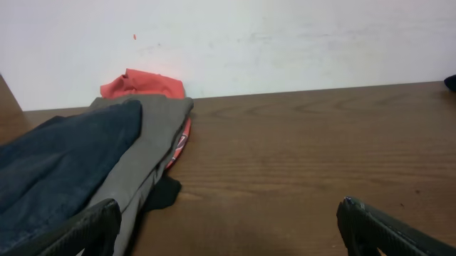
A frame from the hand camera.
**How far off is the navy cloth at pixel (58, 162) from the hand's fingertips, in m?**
Distance is 0.351 meters.

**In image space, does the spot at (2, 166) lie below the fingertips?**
No.

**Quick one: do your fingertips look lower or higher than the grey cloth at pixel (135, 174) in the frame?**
In the frame, the fingertips appear lower than the grey cloth at pixel (135, 174).

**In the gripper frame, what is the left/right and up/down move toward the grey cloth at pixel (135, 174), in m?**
The alignment correction needed for the grey cloth at pixel (135, 174) in the gripper frame is 0.127 meters to the left and 0.120 meters down.

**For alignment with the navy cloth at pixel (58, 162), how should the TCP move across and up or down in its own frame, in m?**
The gripper should go 0.254 meters to the left and 0.122 meters down.

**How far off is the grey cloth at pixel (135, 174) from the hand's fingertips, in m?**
Distance is 0.251 meters.

